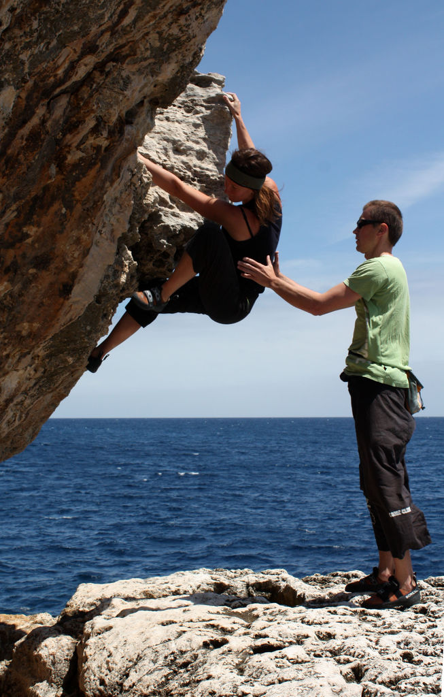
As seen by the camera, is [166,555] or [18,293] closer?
[18,293]

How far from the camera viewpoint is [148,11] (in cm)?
386

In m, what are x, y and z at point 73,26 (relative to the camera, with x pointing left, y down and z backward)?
(0.88, -1.91, -3.55)

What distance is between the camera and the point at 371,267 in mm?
4887

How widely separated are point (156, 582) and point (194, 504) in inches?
1330

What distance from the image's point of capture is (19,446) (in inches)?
255

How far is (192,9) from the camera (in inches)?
160

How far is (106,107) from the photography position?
13.3 ft

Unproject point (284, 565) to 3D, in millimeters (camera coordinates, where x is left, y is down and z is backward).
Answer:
(-2417, 8395, -23141)

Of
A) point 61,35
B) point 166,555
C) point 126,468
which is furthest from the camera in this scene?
point 126,468

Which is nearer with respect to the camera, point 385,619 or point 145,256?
point 385,619

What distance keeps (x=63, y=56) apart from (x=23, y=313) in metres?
1.85

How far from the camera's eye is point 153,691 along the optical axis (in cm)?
410

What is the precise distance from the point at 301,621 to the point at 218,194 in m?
4.28

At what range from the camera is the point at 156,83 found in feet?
14.7

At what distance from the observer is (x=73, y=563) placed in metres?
23.6

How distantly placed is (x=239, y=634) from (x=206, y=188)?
4.37 m

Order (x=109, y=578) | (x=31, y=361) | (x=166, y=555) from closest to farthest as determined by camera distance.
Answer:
(x=31, y=361) → (x=109, y=578) → (x=166, y=555)

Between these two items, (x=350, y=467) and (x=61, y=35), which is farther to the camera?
(x=350, y=467)

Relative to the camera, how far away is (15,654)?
18.3ft

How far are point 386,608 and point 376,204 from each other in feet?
11.0

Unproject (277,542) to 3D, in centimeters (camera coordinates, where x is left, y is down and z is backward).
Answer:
(-257, 897, -2766)

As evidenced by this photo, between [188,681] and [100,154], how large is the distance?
365cm
